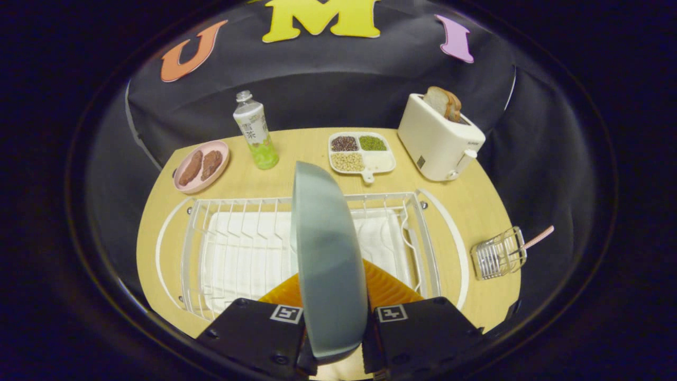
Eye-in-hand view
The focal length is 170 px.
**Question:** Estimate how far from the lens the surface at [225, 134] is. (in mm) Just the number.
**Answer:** 515

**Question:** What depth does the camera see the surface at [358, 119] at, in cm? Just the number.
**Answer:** 57.5

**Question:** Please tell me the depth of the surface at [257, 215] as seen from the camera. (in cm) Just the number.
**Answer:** 32.0

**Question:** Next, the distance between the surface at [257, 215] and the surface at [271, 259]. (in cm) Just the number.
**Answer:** 11.0

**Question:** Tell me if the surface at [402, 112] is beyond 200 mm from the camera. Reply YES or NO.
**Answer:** YES.

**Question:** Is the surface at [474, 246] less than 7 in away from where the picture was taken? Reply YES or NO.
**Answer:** NO.

